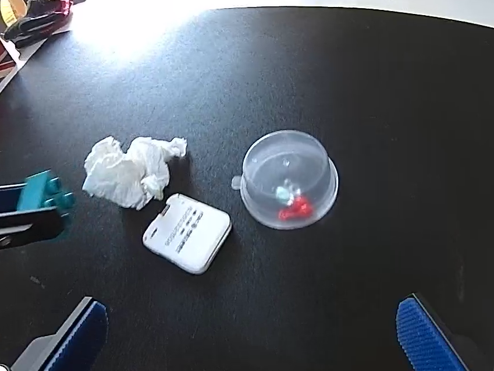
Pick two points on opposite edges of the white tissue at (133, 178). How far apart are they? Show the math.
Actual size: about 4.7 cm
Endpoints: (133, 207), (135, 138)
Size in pixels = sqrt((135 - 133)^2 + (207 - 138)^2) = 69 px
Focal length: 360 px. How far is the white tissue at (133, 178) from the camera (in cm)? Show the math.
Distance = focal length * actual size / size in pixels = 360 * 4.7 / 69 = 24.5 cm
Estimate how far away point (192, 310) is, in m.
0.192
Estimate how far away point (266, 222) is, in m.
0.211
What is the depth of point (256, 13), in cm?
35.1
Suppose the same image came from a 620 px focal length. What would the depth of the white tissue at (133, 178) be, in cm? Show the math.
Distance = focal length * actual size / size in pixels = 620 * 4.7 / 69 = 42.2 cm
